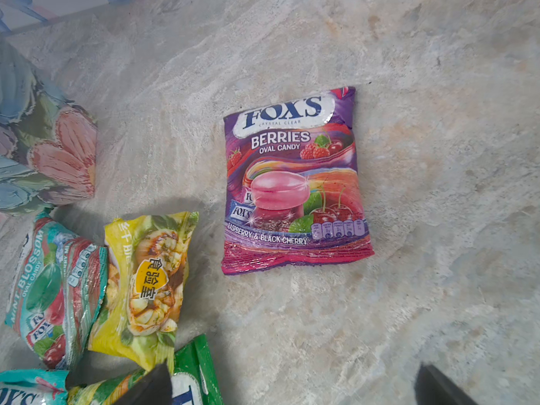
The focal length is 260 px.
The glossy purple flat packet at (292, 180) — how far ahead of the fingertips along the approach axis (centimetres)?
That'd be 14.6 cm.
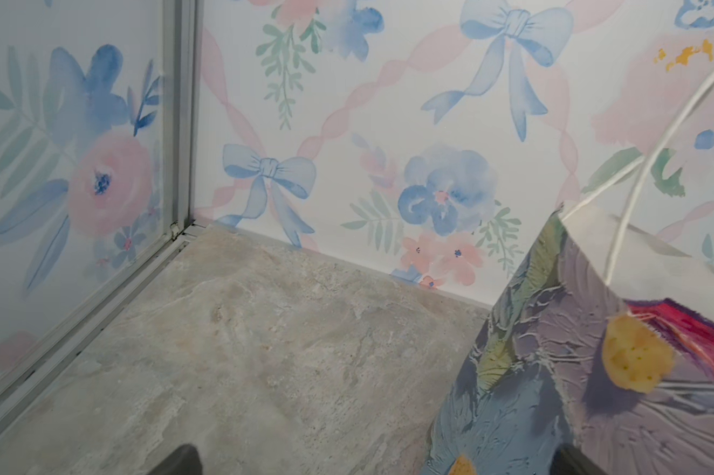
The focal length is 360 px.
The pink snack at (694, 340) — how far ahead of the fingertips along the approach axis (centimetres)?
That'd be 11.4 cm.
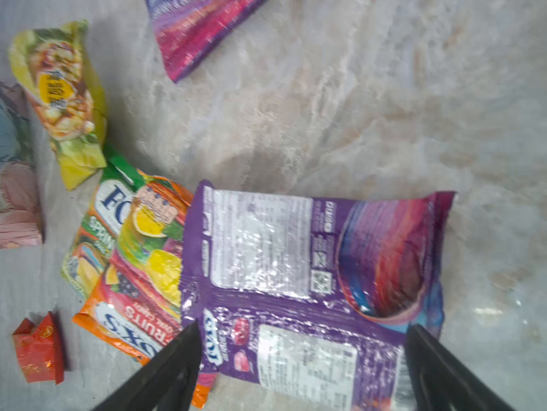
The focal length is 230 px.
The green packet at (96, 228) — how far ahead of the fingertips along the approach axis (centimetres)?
That'd be 12.2 cm.
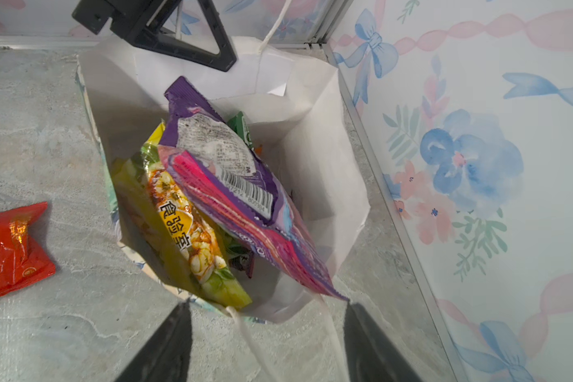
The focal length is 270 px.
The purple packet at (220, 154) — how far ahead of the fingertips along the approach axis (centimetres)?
That'd be 9.6 cm.
